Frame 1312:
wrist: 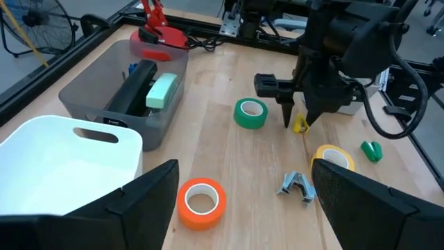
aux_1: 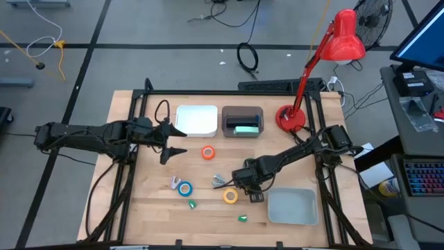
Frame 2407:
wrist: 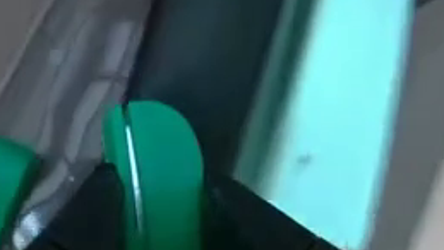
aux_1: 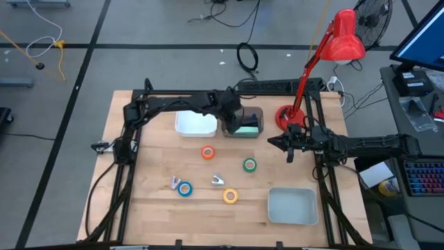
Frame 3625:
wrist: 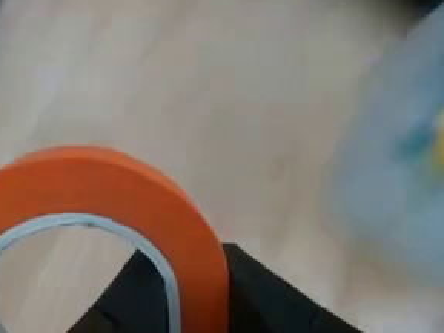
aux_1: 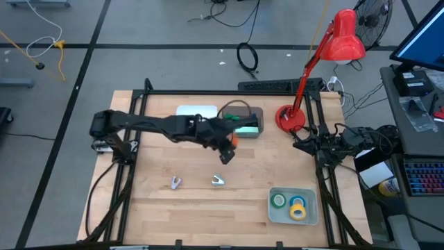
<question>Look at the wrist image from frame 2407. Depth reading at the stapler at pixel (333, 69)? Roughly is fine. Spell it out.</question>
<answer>one hundred sixty-one millimetres</answer>
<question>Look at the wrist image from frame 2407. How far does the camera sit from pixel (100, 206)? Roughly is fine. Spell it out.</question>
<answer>eighty-five millimetres</answer>
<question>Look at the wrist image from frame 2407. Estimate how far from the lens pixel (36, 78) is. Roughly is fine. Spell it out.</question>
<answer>one hundred ninety-three millimetres</answer>
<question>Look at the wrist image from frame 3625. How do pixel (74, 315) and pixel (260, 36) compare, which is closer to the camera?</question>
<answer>pixel (74, 315)</answer>
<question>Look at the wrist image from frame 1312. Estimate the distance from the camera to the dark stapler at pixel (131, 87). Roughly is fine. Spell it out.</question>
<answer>three hundred seventy-three millimetres</answer>
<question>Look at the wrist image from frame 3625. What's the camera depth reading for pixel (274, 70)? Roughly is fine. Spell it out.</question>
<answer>three hundred ninety-one millimetres</answer>
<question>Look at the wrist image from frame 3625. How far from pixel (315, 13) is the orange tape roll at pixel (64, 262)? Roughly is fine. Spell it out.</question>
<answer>two hundred ninety-two millimetres</answer>
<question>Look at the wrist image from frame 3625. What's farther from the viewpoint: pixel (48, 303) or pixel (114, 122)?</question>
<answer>pixel (114, 122)</answer>
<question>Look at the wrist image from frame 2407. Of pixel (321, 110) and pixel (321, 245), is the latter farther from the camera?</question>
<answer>no</answer>
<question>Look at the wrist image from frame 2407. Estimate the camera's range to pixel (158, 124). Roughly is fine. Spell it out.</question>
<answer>one hundred five millimetres</answer>
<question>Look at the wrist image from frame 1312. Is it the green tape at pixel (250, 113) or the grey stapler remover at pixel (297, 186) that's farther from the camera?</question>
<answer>the green tape</answer>
